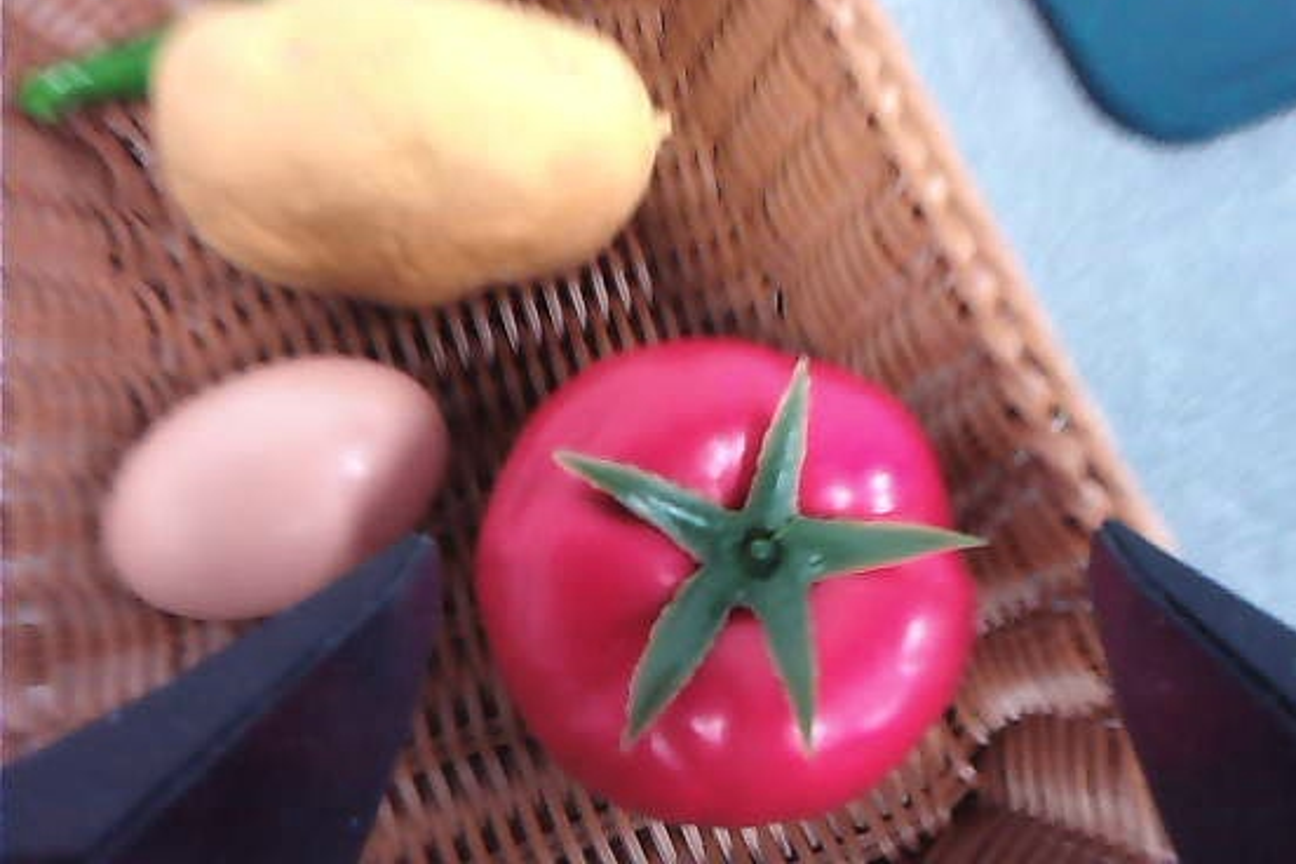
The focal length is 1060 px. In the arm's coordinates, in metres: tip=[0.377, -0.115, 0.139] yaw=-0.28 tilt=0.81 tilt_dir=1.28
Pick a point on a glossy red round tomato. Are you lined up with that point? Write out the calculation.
Glossy red round tomato: pixel (731, 583)
Spot straight below the gripper: (776, 607)
Gap right in the picture ~ -0.006 m
Gap up in the picture ~ 0.003 m
Picture right, in the arm's axes = (cos(yaw), sin(yaw)) = (cos(-0.28), sin(-0.28)) = (0.961, -0.276)
Picture up, in the arm's axes = (-sin(yaw), cos(yaw)) = (0.276, 0.961)
Move = gap right * picture right + gap up * picture up = -0.006 * (0.961, -0.276) + 0.003 * (0.276, 0.961) = (-0.005, 0.005) m
New position = tip + move = (0.377, -0.115) + (-0.005, 0.005) = (0.372, -0.110) m
Distance to move = sqrt((-0.005)**2 + 0.005**2) = 0.007 m
Lined up (within 0.02 m)? 0.007 < 0.02, so yes
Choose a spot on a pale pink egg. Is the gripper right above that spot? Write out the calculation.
Pale pink egg: pixel (271, 484)
Spot straight below the gripper: (776, 607)
Gap right in the picture ~ -0.088 m
Gap up in the picture ~ 0.027 m
Picture right, in the arm's axes = (cos(yaw), sin(yaw)) = (cos(-0.28), sin(-0.28)) = (0.961, -0.276)
Picture up, in the arm's axes = (-sin(yaw), cos(yaw)) = (0.276, 0.961)
Move = gap right * picture right + gap up * picture up = -0.088 * (0.961, -0.276) + 0.027 * (0.276, 0.961) = (-0.077, 0.050) m
New position = tip + move = (0.377, -0.115) + (-0.077, 0.050) = (0.300, -0.065) m
Distance to move = sqrt((-0.077)**2 + 0.050**2) = 0.092 m
Lined up (within 0.02 m)? 0.092 >= 0.02, so no
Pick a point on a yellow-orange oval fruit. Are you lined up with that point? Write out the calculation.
Yellow-orange oval fruit: pixel (397, 130)
Spot straight below the gripper: (776, 607)
Gap right in the picture ~ -0.067 m
Gap up in the picture ~ 0.085 m
Picture right, in the arm's axes = (cos(yaw), sin(yaw)) = (cos(-0.28), sin(-0.28)) = (0.961, -0.276)
Picture up, in the arm's axes = (-sin(yaw), cos(yaw)) = (0.276, 0.961)
Move = gap right * picture right + gap up * picture up = -0.067 * (0.961, -0.276) + 0.085 * (0.276, 0.961) = (-0.041, 0.100) m
New position = tip + move = (0.377, -0.115) + (-0.041, 0.100) = (0.336, -0.015) m
Distance to move = sqrt((-0.041)**2 + 0.100**2) = 0.108 m
Lined up (within 0.02 m)? 0.108 >= 0.02, so no
